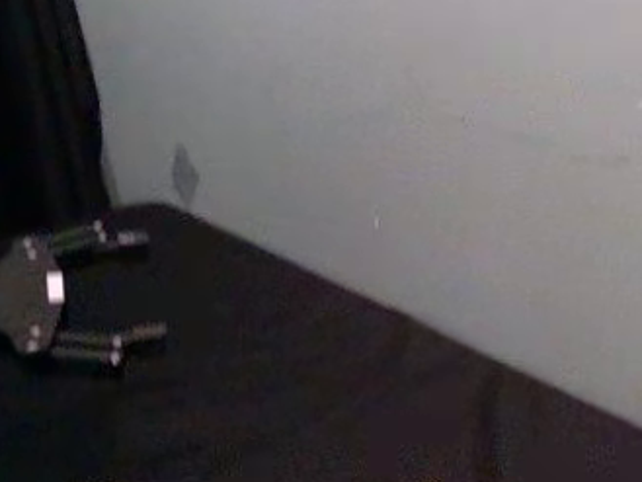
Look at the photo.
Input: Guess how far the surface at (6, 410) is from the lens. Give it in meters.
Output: 0.571 meters
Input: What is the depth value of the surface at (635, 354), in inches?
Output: 18.9 inches
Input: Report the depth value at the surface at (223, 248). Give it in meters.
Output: 0.821 meters
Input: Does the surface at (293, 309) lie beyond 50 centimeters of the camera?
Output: yes
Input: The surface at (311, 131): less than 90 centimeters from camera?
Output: yes
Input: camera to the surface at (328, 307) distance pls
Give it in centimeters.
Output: 67.9 centimeters
